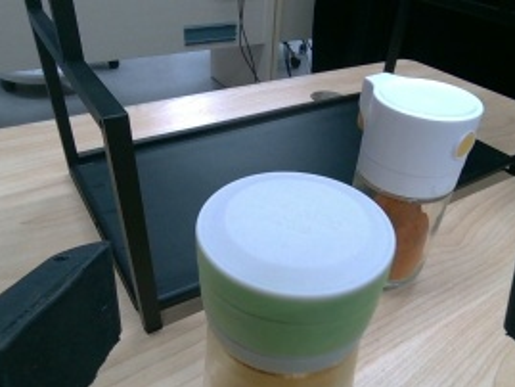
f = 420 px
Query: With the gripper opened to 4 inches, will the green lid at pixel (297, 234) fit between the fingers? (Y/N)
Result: Y
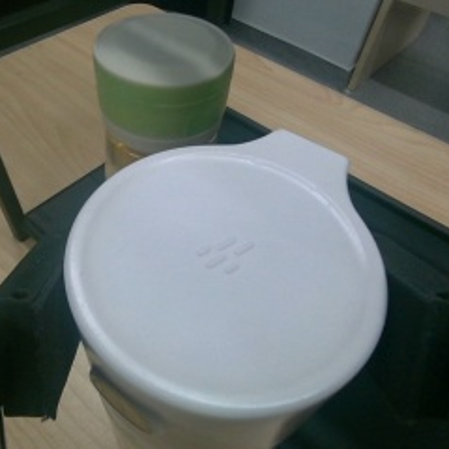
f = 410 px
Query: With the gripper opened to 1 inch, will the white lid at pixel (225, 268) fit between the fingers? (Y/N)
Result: N
